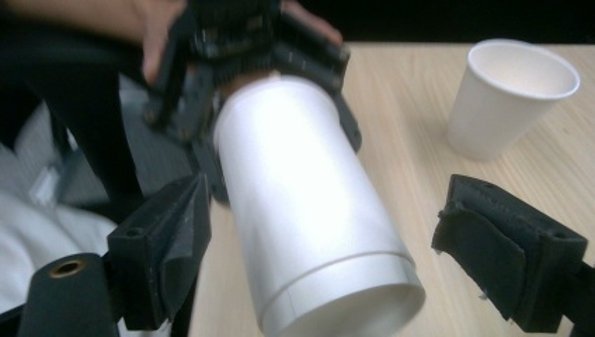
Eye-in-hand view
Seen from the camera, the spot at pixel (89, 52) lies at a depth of 31 centimetres.
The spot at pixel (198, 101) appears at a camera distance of 17 centimetres.
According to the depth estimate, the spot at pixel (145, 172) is 105 centimetres from the camera.
